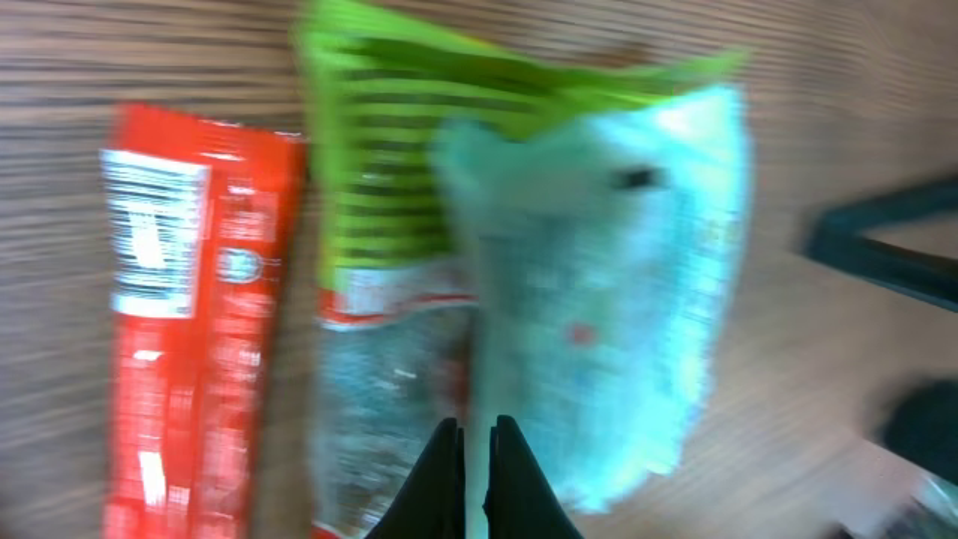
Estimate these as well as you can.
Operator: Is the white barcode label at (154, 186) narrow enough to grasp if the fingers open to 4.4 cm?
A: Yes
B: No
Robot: A
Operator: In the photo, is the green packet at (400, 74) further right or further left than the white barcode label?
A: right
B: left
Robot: A
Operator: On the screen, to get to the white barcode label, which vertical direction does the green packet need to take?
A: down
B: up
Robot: A
